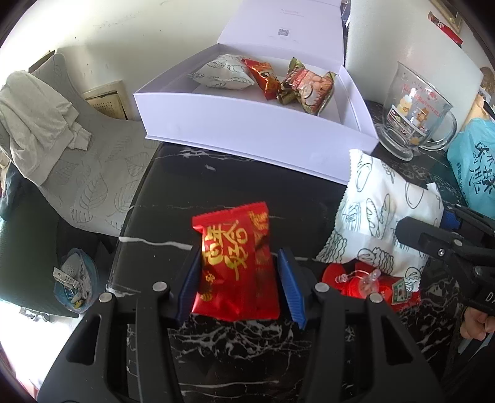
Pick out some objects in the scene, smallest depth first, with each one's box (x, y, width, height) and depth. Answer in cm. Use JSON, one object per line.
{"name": "red snack packet", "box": [192, 202, 88, 119], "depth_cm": 9.9}
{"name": "white cardboard box", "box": [134, 0, 244, 184], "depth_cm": 14.8}
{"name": "red snack packet", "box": [241, 58, 39, 42], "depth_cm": 21.2}
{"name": "gray patterned chair", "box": [0, 54, 159, 182], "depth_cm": 47.0}

